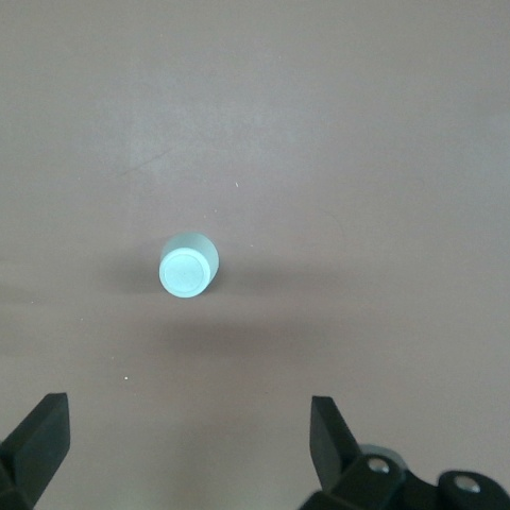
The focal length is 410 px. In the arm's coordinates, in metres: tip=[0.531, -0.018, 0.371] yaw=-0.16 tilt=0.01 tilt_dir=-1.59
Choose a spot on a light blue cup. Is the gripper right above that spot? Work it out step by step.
Light blue cup: pixel (189, 260)
Spot straight below the gripper: (208, 278)
Offset right in the image: about -0.020 m
Offset up in the image: about 0.020 m
Image right, in the arm's axes = (cos(yaw), sin(yaw)) = (cos(-0.16), sin(-0.16)) = (0.987, -0.159)
Image up, in the arm's axes = (-sin(yaw), cos(yaw)) = (0.159, 0.987)
Move = offset right * image right + offset up * image up = -0.020 * (0.987, -0.159) + 0.020 * (0.159, 0.987) = (-0.017, 0.023) m
Target = tip + move = (0.531, -0.018) + (-0.017, 0.023) = (0.514, 0.005) m
Distance to move = sqrt((-0.017)^2 + 0.023^2) = 0.029 m
Lined up (within 0.02 m)? 0.029 >= 0.02, so no
